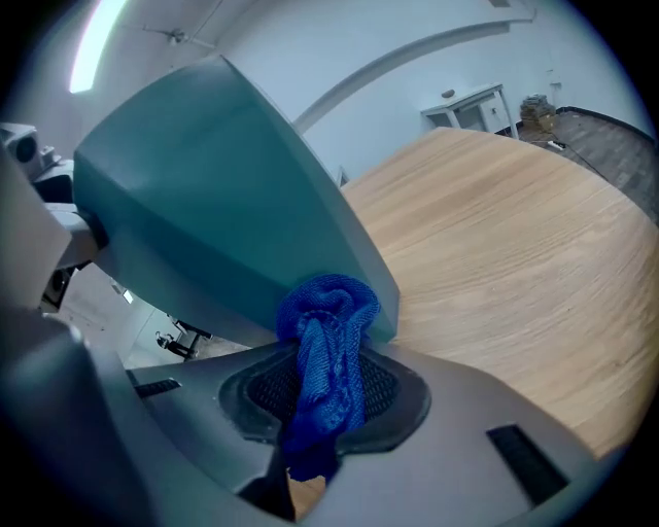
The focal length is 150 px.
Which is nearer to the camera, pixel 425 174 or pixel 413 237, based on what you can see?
pixel 413 237

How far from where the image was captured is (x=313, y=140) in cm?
164.0

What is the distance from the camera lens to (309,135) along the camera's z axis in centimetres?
160.2

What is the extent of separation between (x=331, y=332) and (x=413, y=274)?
183mm

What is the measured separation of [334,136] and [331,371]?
2.181 m

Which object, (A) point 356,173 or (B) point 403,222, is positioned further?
(A) point 356,173

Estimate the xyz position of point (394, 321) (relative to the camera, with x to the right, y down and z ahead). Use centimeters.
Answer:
(8.4, 7.4, 17.5)

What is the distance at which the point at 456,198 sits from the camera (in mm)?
236

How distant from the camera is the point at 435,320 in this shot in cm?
15.6

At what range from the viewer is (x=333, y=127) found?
4.961ft

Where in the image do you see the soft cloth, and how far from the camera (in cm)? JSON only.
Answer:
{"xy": [326, 329], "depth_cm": 8.2}

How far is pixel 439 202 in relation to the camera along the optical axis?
0.261 m

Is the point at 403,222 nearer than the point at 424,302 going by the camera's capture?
No

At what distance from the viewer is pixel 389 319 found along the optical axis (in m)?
0.164

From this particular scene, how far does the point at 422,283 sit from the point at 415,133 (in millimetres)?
2170

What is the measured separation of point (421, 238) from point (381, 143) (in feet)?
6.462

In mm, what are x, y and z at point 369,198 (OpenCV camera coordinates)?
(145, -215, 498)

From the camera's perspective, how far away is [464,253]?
17.4cm
